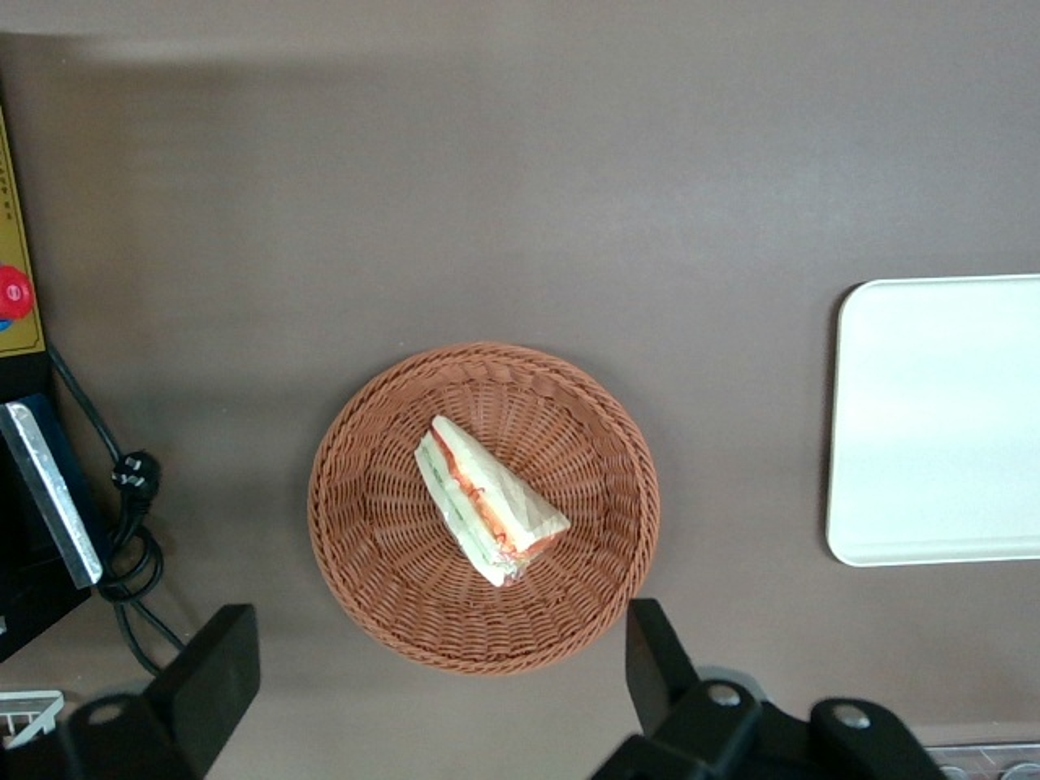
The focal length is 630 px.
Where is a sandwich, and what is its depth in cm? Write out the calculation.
Location: (499, 520)
Opposite edges: (451, 531), (505, 468)
Span in pixels = sqrt((505 - 451)^2 + (531 - 468)^2) = 83 px
True span: about 6.5 cm
Distance from the camera = focal length * true span / span in pixels = 630 * 6.5 / 83 = 49.3 cm
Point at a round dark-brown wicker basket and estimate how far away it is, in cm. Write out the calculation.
Location: (392, 564)
Opposite edges: (309, 508), (658, 508)
Span in pixels = 658 - 309 = 349 px
True span: about 29.3 cm
Distance from the camera = focal length * true span / span in pixels = 630 * 29.3 / 349 = 52.9 cm
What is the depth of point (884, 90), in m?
0.52
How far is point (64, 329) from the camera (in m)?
0.55
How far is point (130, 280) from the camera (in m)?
0.54
